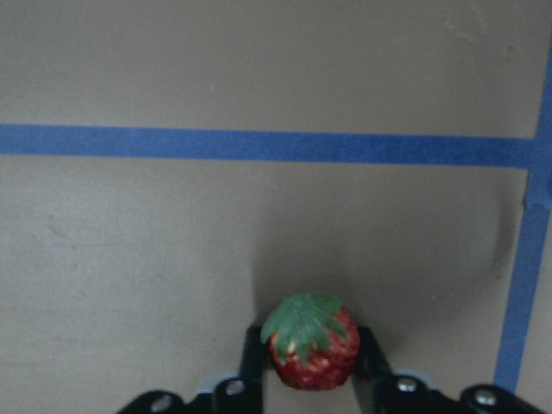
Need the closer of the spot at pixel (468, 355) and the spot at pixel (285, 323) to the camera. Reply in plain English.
For the spot at pixel (468, 355) versus the spot at pixel (285, 323), closer to the camera is the spot at pixel (285, 323).
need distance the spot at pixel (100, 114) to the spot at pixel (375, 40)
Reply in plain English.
The distance from the spot at pixel (100, 114) to the spot at pixel (375, 40) is 3.7 inches.
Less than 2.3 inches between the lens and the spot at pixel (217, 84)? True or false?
false
